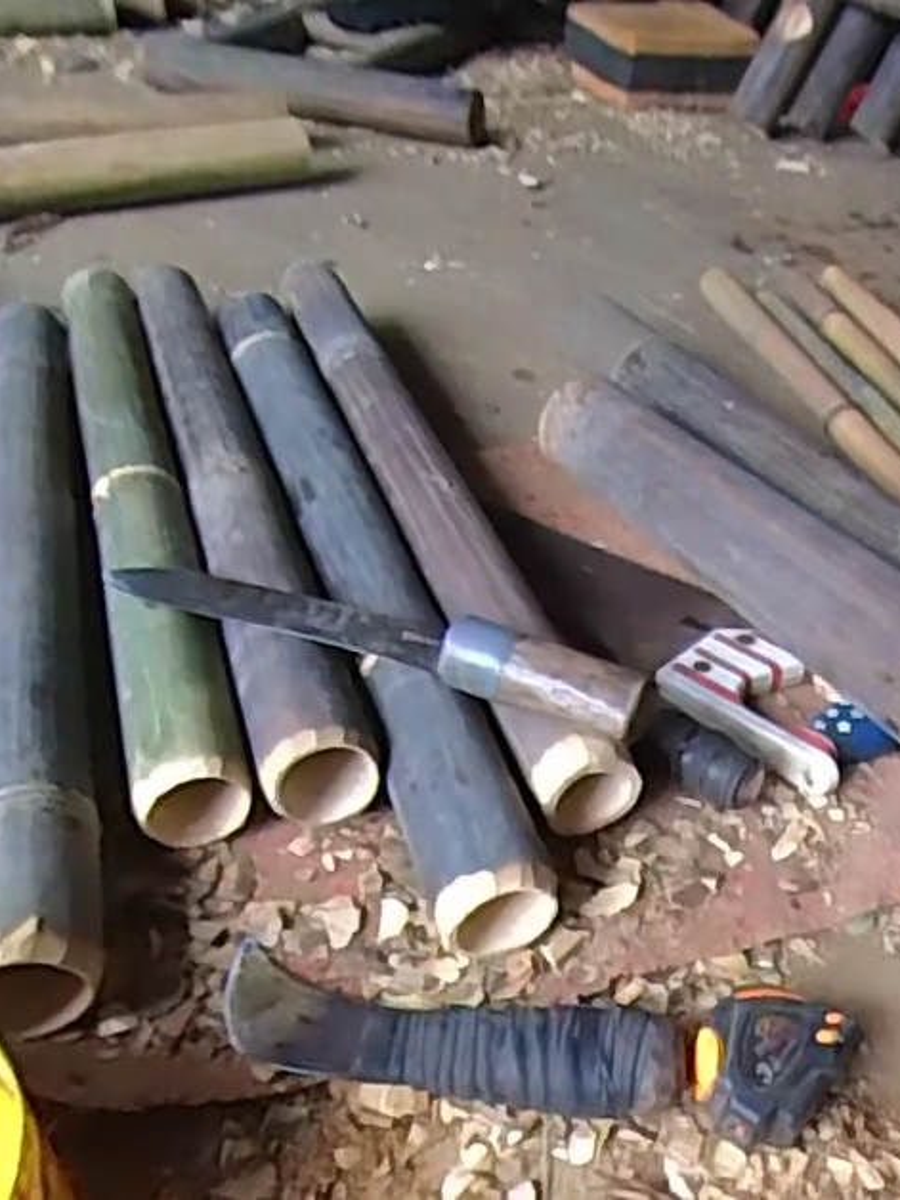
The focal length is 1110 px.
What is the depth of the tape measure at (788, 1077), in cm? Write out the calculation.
Opposite edges: (695, 1047), (859, 1045)
True size parallel to the image plane ≈ 7.2 cm
Apparent size = √((859 - 695)² + (1047 - 1045)²) = 164 px
Depth = focal length × true size / apparent size = 1110 × 7.2 / 164 = 48.7 cm
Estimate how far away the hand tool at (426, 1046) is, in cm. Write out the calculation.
Opposite edges: (222, 999), (679, 1078)
True size parallel to the image plane ≈ 20.3 cm
Apparent size = √((679 - 222)² + (1078 - 999)²) = 464 px
Depth = focal length × true size / apparent size = 1110 × 20.3 / 464 = 48.6 cm
